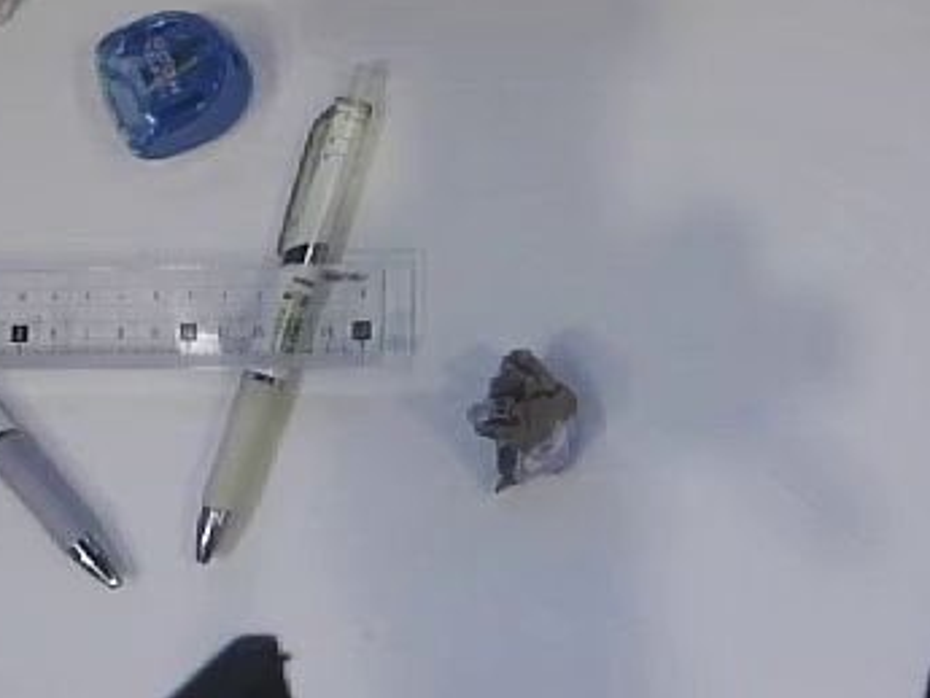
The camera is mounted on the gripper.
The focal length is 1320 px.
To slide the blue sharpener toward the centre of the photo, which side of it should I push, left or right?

left

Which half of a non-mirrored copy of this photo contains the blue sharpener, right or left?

left

